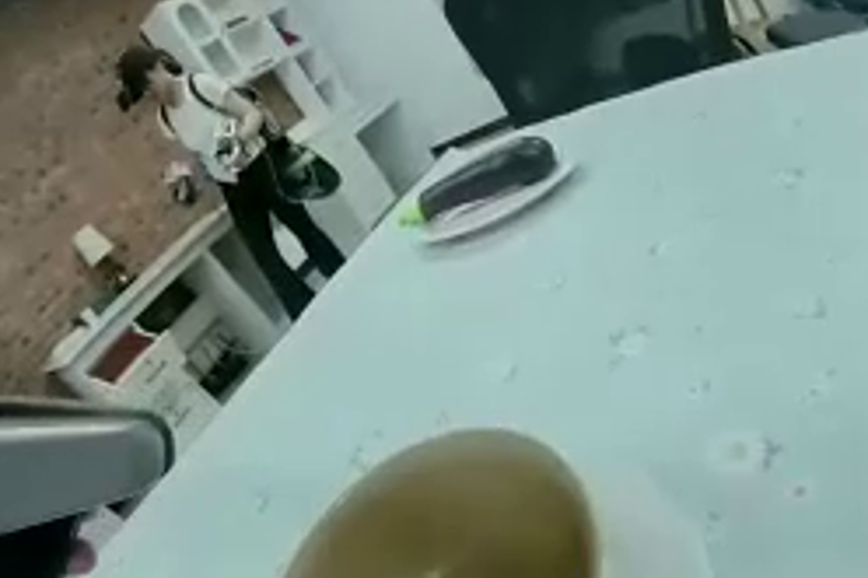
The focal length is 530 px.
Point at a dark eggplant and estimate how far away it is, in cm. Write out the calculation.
Position in the image: (516, 166)
Edge pixels: (420, 213), (552, 147)
Span in the image = √((552 − 420)² + (213 − 147)²) = 148 px
Physical span ≈ 13.8 cm
Distance = focal length × physical span ÷ span in the image = 530 × 13.8 ÷ 148 = 49.4 cm
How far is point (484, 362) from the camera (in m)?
0.310
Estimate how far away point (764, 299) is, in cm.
23.6
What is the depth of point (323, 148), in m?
2.922
